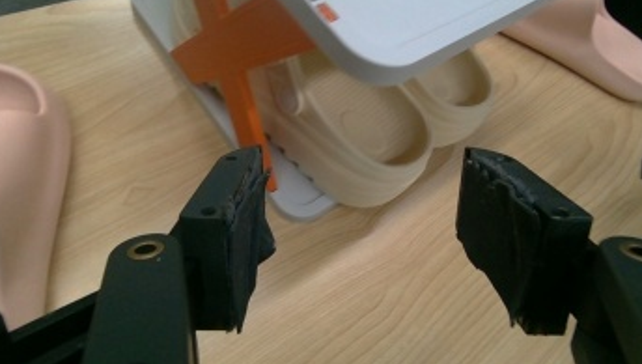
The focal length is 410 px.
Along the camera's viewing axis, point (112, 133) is 0.30 m out.
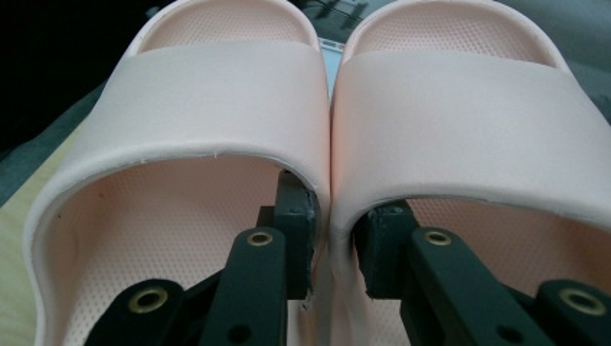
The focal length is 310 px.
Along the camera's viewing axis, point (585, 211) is 0.07 m out.
